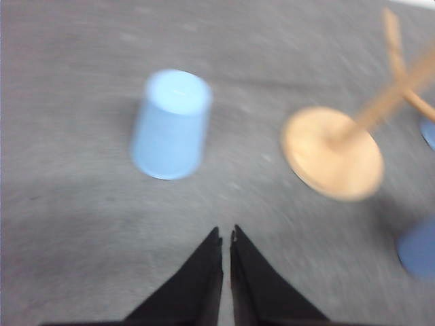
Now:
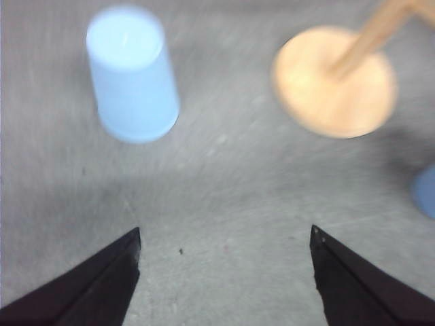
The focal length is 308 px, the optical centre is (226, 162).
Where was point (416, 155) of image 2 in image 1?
[402, 222]
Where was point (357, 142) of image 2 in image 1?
[350, 204]
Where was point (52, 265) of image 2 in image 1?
[69, 281]
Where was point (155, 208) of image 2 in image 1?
[170, 240]
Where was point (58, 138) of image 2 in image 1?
[92, 168]
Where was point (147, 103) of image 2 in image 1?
[180, 146]
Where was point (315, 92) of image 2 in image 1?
[315, 157]
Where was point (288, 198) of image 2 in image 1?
[289, 246]
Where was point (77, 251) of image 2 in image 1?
[94, 271]
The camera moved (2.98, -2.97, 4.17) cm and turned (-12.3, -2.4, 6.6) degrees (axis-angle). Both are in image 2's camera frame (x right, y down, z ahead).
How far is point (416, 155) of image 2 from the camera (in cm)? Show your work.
Same point in image 1: (402, 222)
Lens distortion: small
With the camera's turn undone = (402, 222) rotated by (12.3, 2.4, -6.6) degrees = (419, 134)
Shift in y = 134 - 155 = -21 px
Pixels from centre = 134 - 162 = -28 px
Depth = (focal length · move down - pixels from centre · move ahead) / shift = (308 · (-2.97) - (-28) · 4.17) / (-21) = (-914.76 - (-116.76)) / (-21) = -798 / (-21) = 38.0 cm
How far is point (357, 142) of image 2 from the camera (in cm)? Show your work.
Same point in image 1: (350, 204)
Lens distortion: small
With the camera's turn undone = (350, 204) rotated by (12.3, 2.4, -6.6) degrees = (365, 122)
Shift in y = 122 - 142 = -20 px
Pixels from centre = 122 - 162 = -40 px
Depth = (focal length · move down - pixels from centre · move ahead) / shift = (308 · (-2.97) - (-40) · 4.17) / (-20) = (-914.76 - (-166.8)) / (-20) = -747.96 / (-20) = 37.4 cm
